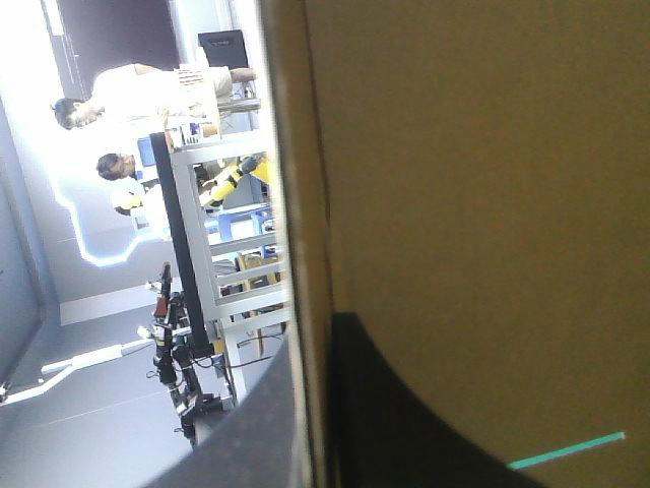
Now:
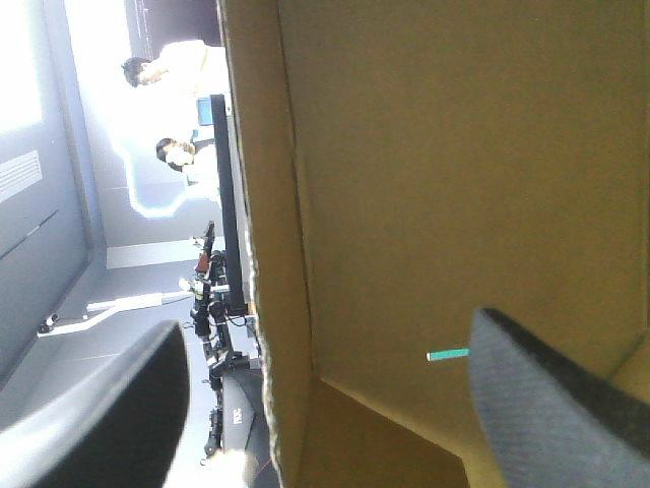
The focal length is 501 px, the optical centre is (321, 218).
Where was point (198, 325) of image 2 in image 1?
[163, 373]
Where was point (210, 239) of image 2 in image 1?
[167, 281]
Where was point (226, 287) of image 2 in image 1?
[188, 328]
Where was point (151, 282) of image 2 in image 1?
[110, 333]
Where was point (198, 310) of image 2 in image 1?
[161, 357]
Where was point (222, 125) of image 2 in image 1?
[165, 163]
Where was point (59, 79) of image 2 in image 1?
out of view
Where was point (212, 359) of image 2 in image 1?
[182, 406]
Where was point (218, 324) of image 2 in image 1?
[184, 369]
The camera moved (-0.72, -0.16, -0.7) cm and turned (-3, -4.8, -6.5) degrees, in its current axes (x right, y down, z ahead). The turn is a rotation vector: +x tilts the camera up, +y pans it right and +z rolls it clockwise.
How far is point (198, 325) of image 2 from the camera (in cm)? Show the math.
In image 1: (163, 373)
Lens distortion: small
Corrected for the turn = (163, 373) rotated by (3, 4.8, 6.5) degrees = (195, 326)
Disparity in x = 195 - 198 = -3 px, too small to triangulate
Estimated depth ≈ 178.5 cm
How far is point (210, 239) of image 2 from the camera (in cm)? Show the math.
In image 1: (167, 281)
Lens distortion: small
Corrected for the turn = (167, 281) rotated by (3, 4.8, 6.5) degrees = (208, 238)
Disparity in x = 208 - 210 = -2 px, too small to triangulate
Estimated depth ≈ 211.4 cm
